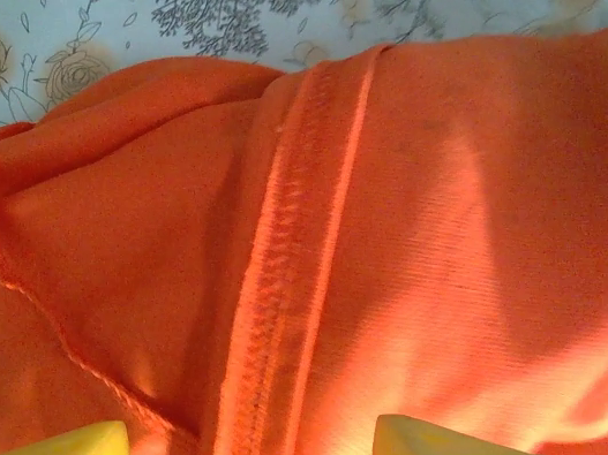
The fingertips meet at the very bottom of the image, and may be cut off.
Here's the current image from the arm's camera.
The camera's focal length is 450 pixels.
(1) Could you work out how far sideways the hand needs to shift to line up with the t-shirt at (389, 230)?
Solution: Right 33 mm
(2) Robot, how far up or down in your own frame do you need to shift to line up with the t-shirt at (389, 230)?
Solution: Up 35 mm
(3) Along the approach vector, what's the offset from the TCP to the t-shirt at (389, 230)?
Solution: 32 mm
